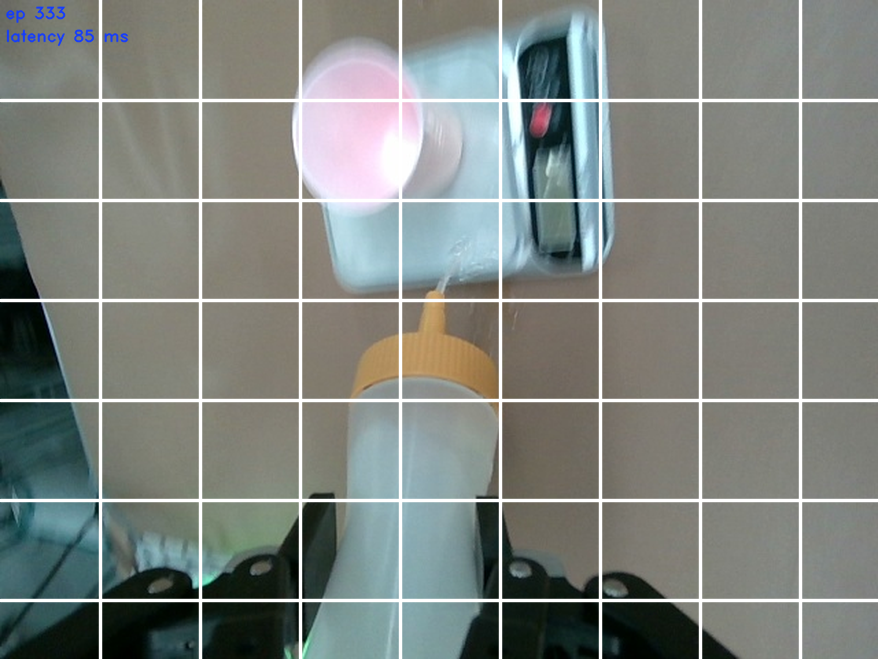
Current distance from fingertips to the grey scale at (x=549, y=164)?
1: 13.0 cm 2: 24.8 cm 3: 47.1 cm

2: 24.8 cm

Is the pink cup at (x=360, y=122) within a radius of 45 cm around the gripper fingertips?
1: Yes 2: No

1: Yes

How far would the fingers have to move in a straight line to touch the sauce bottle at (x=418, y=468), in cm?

1.9 cm.

